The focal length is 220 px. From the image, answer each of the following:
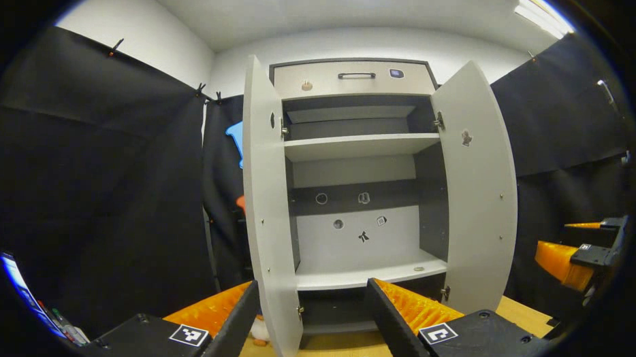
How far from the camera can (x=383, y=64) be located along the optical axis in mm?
625

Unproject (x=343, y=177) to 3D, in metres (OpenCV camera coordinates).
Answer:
(0.100, -0.003, 0.851)

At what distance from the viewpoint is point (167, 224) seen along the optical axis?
793 millimetres

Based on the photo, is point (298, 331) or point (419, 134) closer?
point (298, 331)

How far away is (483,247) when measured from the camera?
364 mm

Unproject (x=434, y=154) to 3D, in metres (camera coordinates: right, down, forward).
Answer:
(0.385, -0.096, 0.648)

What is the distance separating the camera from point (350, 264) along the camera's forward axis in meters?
0.716

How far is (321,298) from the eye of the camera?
28.64 inches

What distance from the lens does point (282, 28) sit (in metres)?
1.636

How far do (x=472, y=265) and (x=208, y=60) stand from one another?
240.8 centimetres

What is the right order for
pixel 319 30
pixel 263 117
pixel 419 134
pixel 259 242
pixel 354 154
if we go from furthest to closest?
pixel 319 30 > pixel 354 154 > pixel 419 134 > pixel 263 117 > pixel 259 242

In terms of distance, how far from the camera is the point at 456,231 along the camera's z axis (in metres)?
0.498

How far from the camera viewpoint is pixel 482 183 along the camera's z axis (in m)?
0.387

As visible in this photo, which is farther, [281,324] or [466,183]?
[466,183]

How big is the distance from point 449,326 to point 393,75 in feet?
2.470

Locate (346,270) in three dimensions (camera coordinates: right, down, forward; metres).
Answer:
(0.093, 0.343, 0.649)

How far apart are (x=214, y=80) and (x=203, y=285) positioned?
1860 mm

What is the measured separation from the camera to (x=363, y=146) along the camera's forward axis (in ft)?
2.190

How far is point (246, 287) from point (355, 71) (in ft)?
2.346

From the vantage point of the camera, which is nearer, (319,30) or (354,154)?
(354,154)

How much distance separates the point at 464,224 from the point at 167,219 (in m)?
1.111

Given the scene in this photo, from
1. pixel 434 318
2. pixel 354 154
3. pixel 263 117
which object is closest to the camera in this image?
pixel 434 318

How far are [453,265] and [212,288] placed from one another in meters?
1.179
